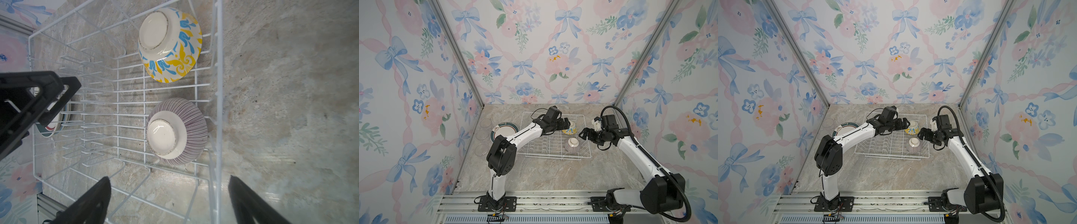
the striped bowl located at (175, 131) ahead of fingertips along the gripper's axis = 8.1 centimeters
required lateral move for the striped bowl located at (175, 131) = right
